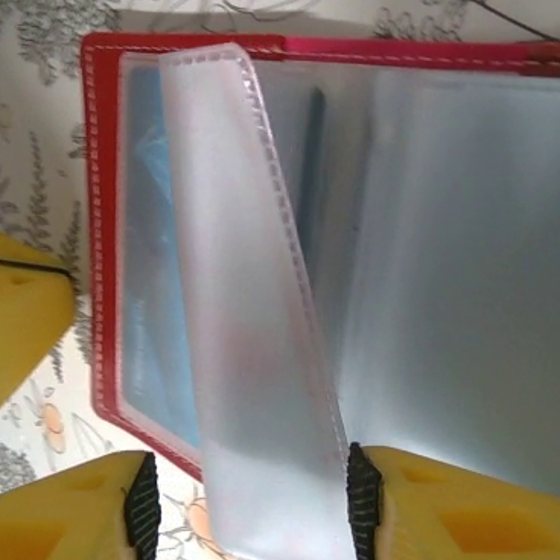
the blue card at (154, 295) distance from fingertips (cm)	6.1
